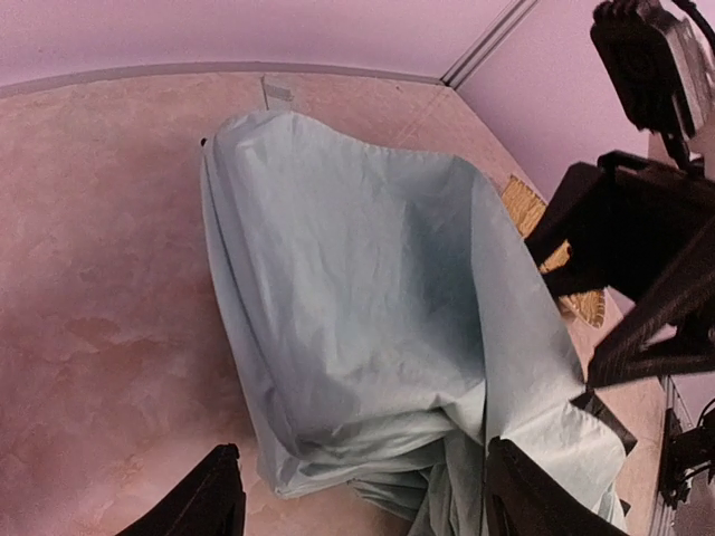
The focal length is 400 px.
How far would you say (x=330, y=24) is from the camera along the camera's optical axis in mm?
412

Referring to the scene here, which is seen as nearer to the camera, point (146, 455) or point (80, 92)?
point (146, 455)

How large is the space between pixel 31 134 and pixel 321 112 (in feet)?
0.890

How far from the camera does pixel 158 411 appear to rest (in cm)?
16.8

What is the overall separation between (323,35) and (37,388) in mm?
459

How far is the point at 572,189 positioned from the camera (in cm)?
15.1

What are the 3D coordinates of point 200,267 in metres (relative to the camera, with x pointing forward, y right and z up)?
(0.222, -0.094, 0.001)

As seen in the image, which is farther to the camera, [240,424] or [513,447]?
[240,424]

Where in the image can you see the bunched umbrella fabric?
(368, 334)

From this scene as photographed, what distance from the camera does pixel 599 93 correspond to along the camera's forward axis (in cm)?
55.9

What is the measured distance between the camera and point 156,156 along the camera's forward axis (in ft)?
0.799

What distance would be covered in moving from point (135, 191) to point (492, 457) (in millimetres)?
242

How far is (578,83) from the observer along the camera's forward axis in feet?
1.898

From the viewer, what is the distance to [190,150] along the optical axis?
26.2cm

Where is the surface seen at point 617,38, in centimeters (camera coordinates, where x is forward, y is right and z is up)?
(9.7, 8.7, 7.8)

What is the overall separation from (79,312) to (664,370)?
264mm

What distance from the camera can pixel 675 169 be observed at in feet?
0.443

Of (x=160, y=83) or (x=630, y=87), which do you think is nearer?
(x=630, y=87)
